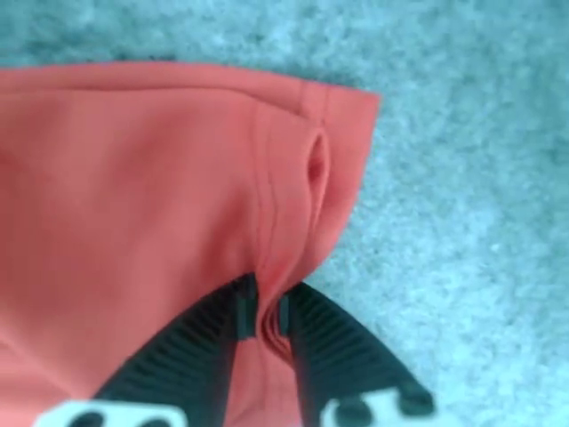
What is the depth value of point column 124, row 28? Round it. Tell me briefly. Point column 124, row 28 has a depth from the camera of 5 inches.
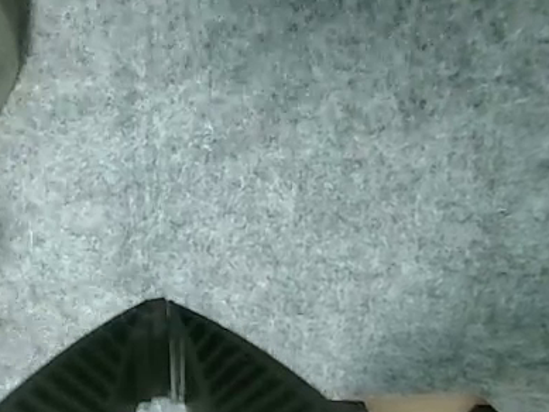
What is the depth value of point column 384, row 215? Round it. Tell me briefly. Point column 384, row 215 has a depth from the camera of 8 inches.
